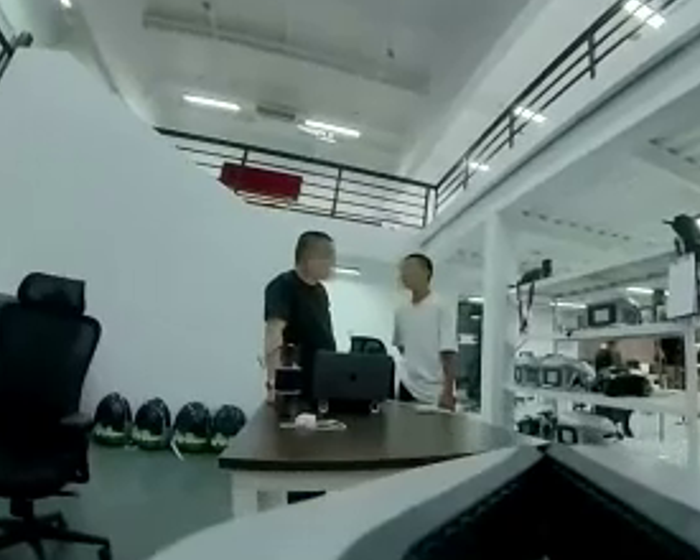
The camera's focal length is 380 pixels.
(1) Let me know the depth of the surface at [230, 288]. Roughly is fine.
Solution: 4.0 m
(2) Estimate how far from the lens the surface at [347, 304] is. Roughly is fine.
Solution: 6.2 m
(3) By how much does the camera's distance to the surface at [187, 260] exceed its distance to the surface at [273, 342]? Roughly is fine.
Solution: 2.1 m
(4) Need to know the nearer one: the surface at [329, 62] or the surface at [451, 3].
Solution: the surface at [451, 3]
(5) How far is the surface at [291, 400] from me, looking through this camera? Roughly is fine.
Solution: 1.4 m
